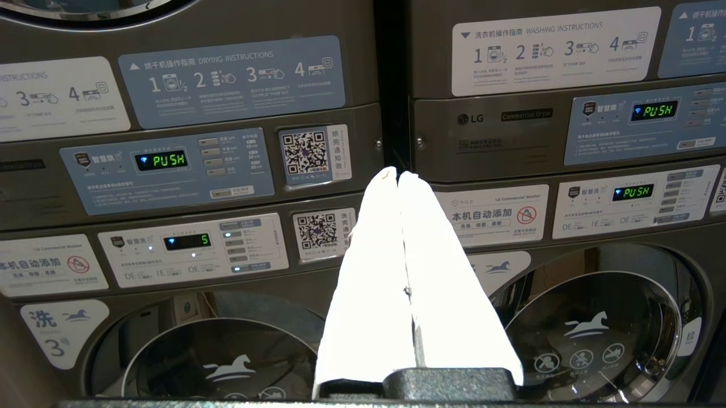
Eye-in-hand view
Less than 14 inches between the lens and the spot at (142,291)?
No

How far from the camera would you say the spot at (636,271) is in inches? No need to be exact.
28 inches

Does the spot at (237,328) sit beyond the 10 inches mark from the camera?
Yes

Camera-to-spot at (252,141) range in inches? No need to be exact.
21 inches

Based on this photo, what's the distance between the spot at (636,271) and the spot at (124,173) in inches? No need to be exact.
36 inches

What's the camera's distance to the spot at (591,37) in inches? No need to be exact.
20 inches

